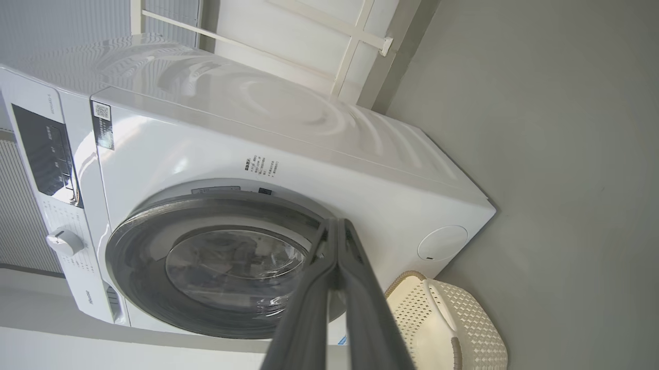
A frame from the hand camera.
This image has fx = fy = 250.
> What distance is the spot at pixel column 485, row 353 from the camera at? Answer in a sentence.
From the look of it, the spot at pixel column 485, row 353 is 13.5 inches from the camera.
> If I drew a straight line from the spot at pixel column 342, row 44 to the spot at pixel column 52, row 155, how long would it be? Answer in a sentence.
The segment joining the spot at pixel column 342, row 44 and the spot at pixel column 52, row 155 has a length of 40.4 inches.
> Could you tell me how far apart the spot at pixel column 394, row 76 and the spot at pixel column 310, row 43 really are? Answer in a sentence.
In the real scene, the spot at pixel column 394, row 76 and the spot at pixel column 310, row 43 are separated by 14.8 inches, point to point.
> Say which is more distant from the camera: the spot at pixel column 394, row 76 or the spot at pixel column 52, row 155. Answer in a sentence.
Comparing how far the spot at pixel column 394, row 76 and the spot at pixel column 52, row 155 are from the camera, the farther is the spot at pixel column 394, row 76.
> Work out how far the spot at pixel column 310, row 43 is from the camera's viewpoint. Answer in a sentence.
The distance from the camera to the spot at pixel column 310, row 43 is 41.5 inches.
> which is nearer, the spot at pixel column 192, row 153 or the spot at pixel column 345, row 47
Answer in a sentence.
Between the spot at pixel column 192, row 153 and the spot at pixel column 345, row 47, the one that comes first in depth is the spot at pixel column 192, row 153.
